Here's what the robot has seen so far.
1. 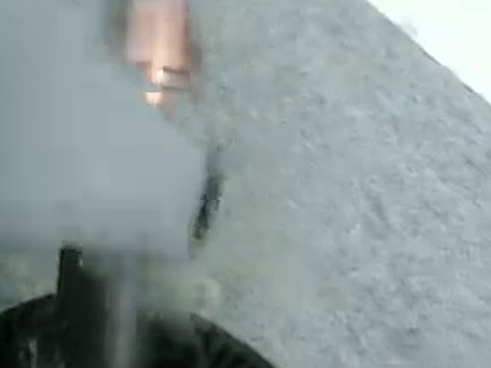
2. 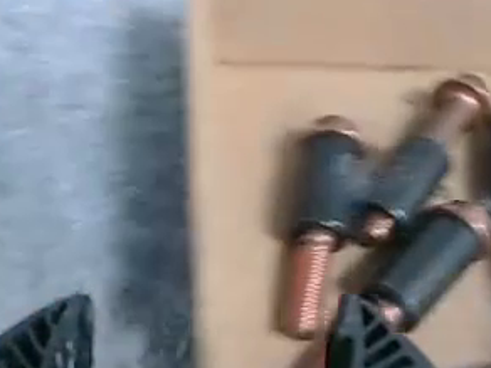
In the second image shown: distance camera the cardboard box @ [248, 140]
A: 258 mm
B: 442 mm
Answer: A
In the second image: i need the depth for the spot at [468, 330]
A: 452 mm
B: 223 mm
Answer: B
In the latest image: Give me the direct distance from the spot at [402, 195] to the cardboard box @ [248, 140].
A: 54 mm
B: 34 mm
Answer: A
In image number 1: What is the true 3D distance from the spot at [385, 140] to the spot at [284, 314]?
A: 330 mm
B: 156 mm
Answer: B
